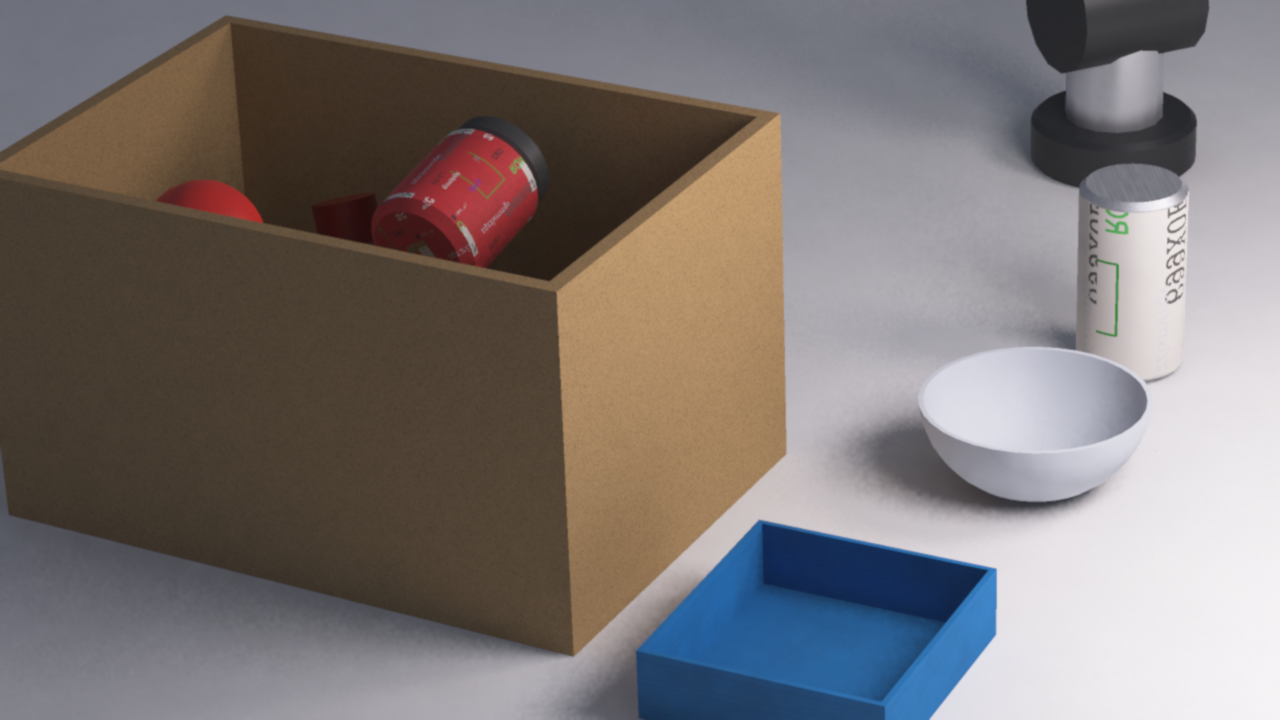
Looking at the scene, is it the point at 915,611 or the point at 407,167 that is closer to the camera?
the point at 915,611

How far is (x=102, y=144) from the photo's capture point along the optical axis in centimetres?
230.1

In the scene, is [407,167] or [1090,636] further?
[407,167]

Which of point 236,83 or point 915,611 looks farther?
point 236,83

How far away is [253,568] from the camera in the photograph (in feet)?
7.30

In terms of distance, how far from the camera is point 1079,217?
238.6cm

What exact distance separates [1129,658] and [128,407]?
1.898 ft

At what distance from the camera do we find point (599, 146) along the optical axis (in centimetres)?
230.1

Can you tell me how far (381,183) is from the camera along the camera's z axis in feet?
7.85

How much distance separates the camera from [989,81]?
9.338ft

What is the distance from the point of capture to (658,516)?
219.9 cm

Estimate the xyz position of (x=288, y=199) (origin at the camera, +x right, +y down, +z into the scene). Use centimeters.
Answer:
(-21.8, -9.9, 243.3)

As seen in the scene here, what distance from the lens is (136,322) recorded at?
219.1cm

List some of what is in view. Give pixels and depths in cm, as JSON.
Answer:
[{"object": "can", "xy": [1133, 268], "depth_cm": 236.8}, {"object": "jar", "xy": [465, 195], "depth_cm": 222.0}]

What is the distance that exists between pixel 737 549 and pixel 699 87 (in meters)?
0.76

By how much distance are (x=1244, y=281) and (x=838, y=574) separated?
0.49 m

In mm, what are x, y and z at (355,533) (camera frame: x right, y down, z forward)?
(-158, 96, 2177)

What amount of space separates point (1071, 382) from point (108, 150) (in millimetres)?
586
